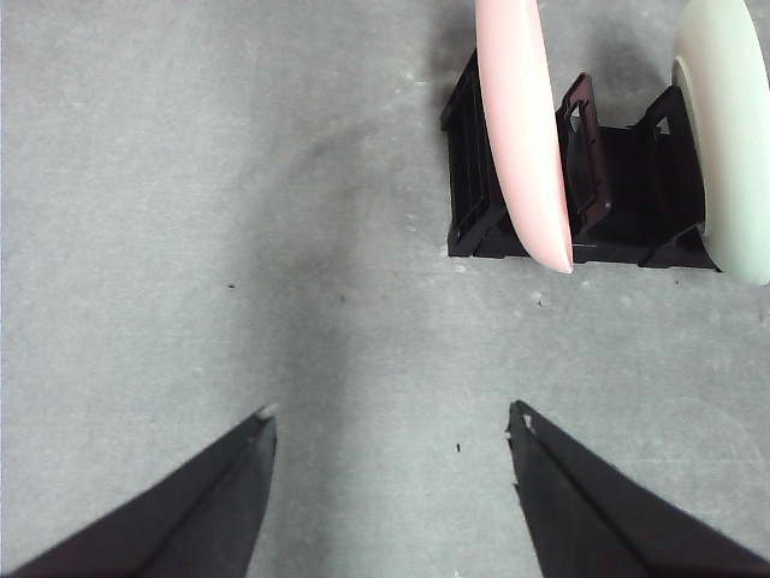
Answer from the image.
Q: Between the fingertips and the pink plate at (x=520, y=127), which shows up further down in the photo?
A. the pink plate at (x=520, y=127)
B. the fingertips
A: B
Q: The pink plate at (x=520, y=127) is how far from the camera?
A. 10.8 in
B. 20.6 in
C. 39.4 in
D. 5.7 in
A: A
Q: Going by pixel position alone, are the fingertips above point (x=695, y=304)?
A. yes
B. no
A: B
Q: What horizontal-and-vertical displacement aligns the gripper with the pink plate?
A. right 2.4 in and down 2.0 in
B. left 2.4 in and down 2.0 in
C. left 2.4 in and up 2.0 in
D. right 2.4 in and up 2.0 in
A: D
